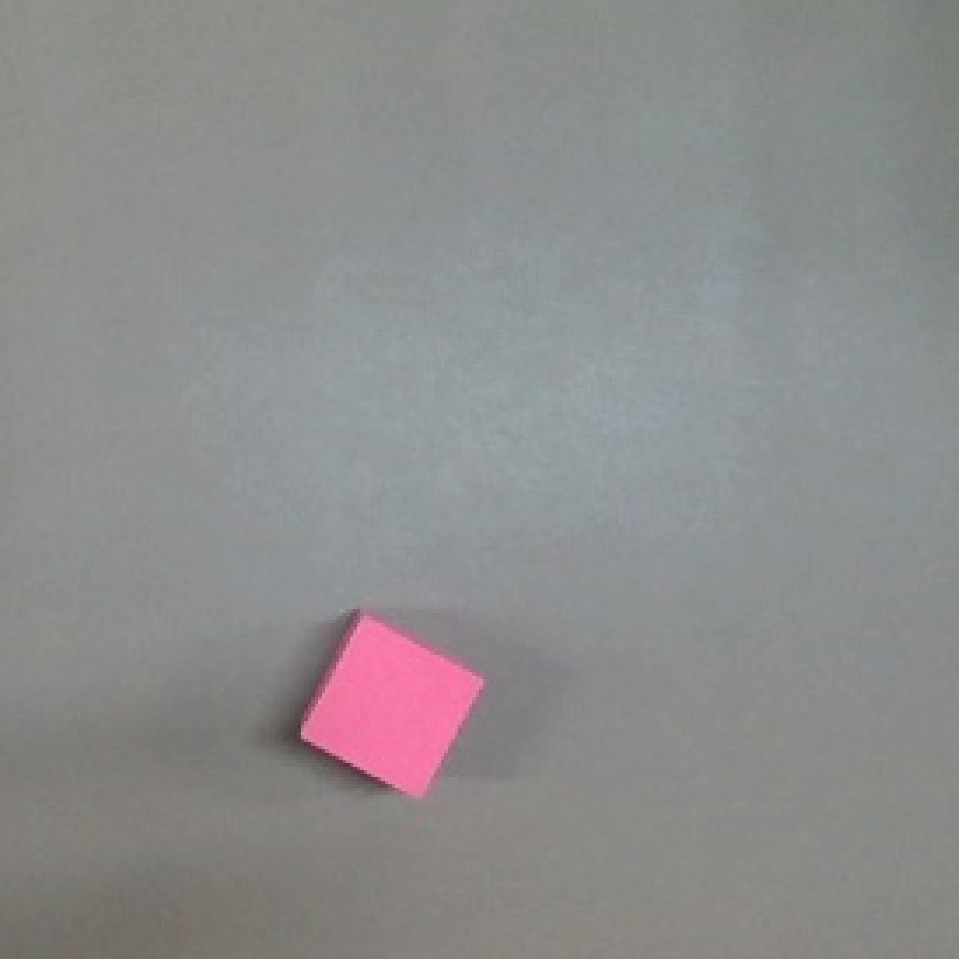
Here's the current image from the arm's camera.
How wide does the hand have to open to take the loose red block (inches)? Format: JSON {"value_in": 2.5}
